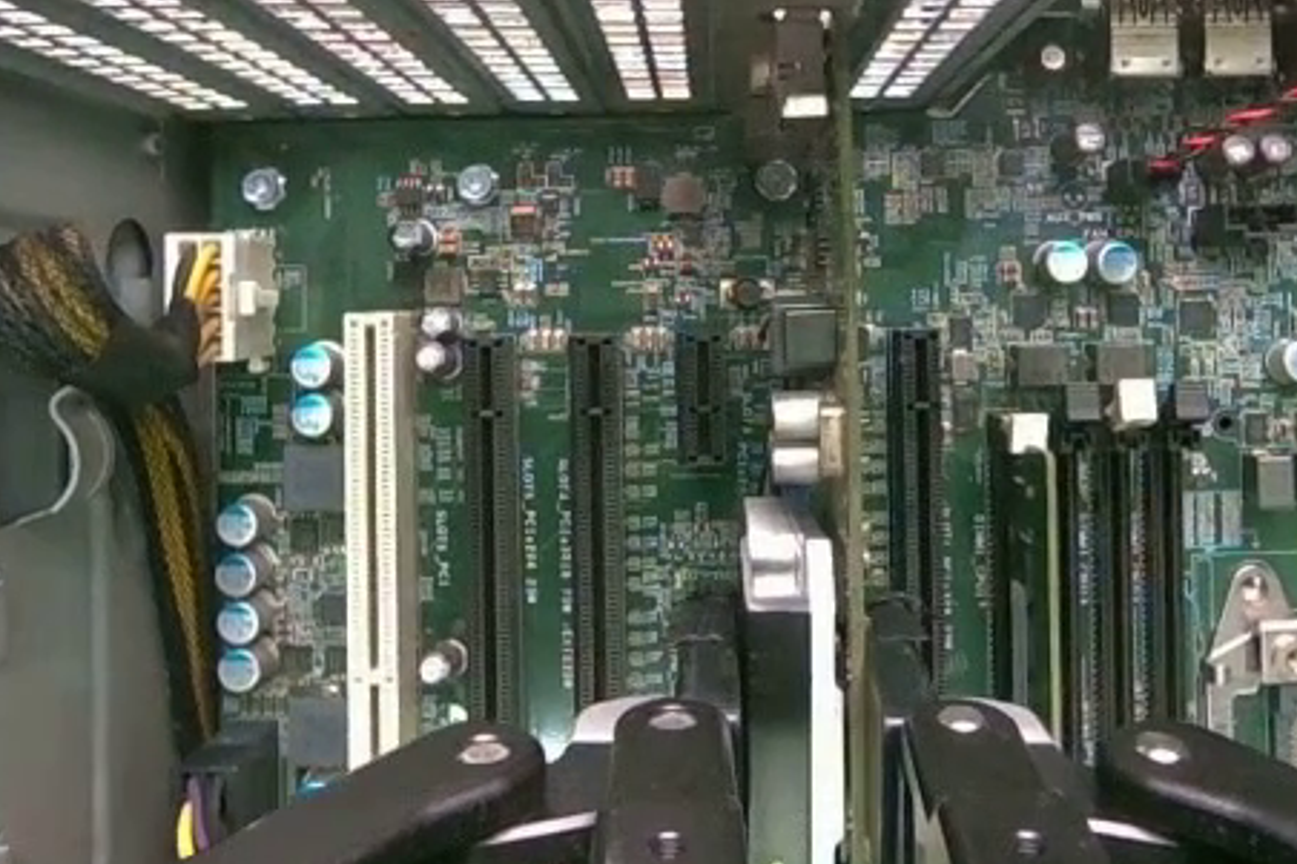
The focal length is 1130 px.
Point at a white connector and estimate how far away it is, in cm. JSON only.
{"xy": [248, 251], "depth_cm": 20.5}
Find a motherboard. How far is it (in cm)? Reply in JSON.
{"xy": [1243, 437], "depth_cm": 22.3}
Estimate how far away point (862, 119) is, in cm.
22.5
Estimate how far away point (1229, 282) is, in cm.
22.4
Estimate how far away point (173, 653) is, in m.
0.208
